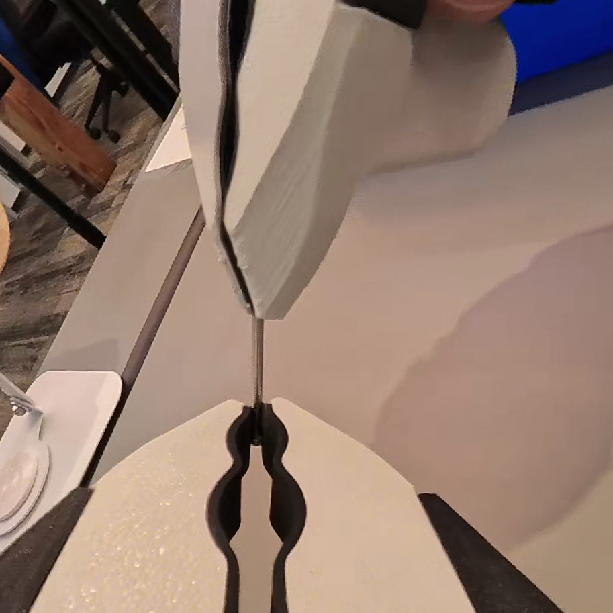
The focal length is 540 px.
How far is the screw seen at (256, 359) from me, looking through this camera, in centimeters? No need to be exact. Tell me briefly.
From where the picture was taken, the screw seen at (256, 359) is about 14 centimeters away.
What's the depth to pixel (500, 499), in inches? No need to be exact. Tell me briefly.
The depth of pixel (500, 499) is 8 inches.
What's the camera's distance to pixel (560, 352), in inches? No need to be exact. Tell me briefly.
Pixel (560, 352) sits 9 inches from the camera.
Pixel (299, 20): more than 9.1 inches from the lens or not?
No.
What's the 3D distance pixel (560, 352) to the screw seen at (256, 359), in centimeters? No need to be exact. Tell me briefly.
The screw seen at (256, 359) lies at a distance from pixel (560, 352) of about 16 centimeters.
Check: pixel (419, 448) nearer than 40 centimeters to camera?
Yes.
